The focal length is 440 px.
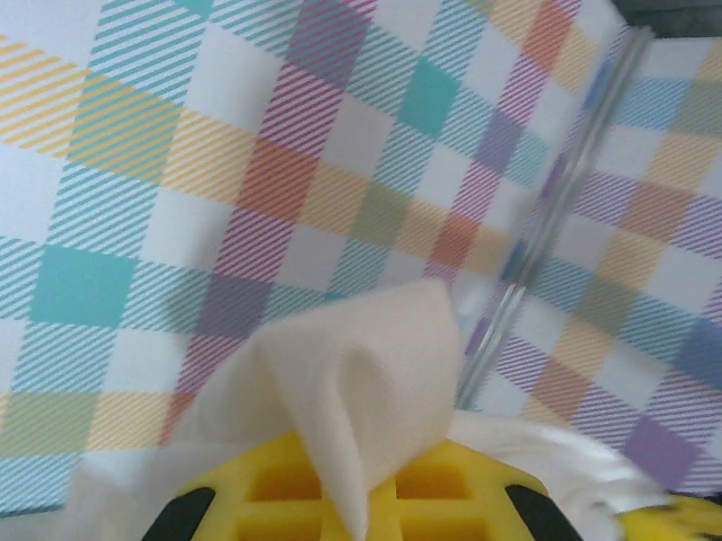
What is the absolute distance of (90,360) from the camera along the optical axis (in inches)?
19.97

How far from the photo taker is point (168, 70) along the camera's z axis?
0.437 metres

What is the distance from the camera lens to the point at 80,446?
541 mm

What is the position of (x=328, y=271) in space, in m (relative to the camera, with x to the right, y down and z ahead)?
(-0.037, -0.001, 0.642)

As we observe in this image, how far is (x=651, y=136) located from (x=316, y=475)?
90.2 cm

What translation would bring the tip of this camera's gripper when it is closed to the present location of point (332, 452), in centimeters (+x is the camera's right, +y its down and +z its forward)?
(-0.4, -0.7, -2.4)

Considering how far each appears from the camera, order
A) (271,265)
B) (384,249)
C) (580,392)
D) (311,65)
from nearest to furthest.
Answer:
(311,65)
(271,265)
(384,249)
(580,392)

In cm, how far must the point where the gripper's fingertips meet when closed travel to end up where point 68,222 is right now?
46.0

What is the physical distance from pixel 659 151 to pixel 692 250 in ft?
0.593

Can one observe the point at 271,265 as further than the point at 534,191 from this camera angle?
No

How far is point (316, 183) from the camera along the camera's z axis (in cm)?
57.6

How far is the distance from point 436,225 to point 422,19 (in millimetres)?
300

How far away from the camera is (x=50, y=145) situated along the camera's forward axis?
1.341ft

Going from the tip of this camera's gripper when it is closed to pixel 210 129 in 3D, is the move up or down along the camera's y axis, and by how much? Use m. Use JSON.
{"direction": "up", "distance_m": 0.191}

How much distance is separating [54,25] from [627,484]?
54.6cm

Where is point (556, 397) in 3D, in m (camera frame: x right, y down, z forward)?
(0.373, 0.232, 0.813)

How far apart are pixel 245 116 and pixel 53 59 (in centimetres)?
18.0

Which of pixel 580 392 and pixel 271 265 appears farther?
pixel 580 392

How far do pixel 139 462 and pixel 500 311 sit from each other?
68.3cm

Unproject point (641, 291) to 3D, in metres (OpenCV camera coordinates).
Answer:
(0.481, 0.033, 0.736)

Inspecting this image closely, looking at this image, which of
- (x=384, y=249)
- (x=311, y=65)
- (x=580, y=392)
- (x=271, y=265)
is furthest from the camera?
(x=580, y=392)

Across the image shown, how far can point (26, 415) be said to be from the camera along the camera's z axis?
492 mm

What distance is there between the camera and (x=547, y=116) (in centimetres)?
76.8

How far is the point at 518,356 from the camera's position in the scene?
2.906 feet

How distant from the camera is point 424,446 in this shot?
75mm

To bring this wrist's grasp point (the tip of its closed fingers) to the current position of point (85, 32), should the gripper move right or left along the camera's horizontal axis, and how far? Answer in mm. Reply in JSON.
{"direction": "left", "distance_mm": 241}

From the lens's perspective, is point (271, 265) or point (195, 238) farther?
point (271, 265)
